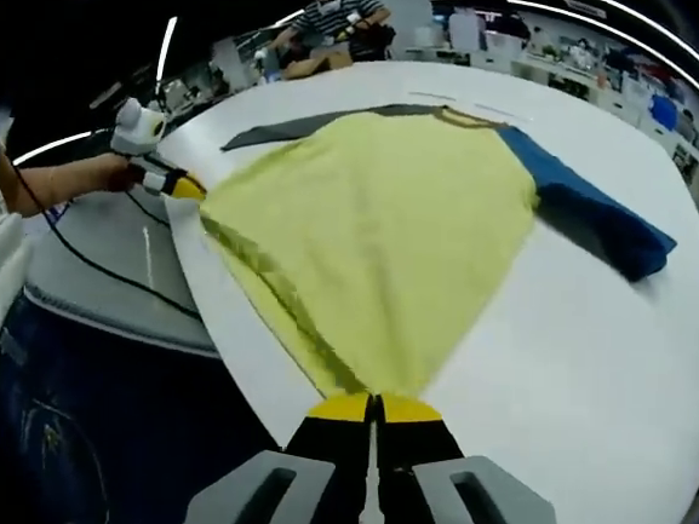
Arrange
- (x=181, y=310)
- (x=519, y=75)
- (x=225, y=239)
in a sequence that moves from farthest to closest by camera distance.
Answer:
(x=519, y=75) → (x=225, y=239) → (x=181, y=310)

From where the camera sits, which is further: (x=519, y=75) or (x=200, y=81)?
(x=200, y=81)

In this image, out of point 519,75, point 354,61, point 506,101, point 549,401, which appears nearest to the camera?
point 549,401

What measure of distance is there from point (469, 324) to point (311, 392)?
103 mm

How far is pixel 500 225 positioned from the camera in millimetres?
174

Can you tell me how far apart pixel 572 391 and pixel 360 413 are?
126 millimetres

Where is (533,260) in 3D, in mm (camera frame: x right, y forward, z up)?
(130, 149, 2)

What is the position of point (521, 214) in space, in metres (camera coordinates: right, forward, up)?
(0.140, 0.175, 0.041)

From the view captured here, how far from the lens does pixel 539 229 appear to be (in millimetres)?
164

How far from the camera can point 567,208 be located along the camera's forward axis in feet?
0.55

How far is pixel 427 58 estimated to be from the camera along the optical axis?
209.2 centimetres

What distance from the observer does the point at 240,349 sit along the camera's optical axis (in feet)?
0.55

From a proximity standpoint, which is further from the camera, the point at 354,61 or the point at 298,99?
the point at 354,61

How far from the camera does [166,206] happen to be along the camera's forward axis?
385 mm

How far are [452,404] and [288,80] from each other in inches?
57.39

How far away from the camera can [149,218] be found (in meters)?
0.33

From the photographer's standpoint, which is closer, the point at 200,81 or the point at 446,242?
the point at 446,242

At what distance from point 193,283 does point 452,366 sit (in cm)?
24.3

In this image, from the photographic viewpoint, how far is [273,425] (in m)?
0.13

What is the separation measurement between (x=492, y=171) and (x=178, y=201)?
47.4 centimetres

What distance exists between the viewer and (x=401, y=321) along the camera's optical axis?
0.495ft

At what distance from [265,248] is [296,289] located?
0.204 feet

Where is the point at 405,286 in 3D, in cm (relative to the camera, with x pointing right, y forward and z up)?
(3.6, 16.5, -1.6)
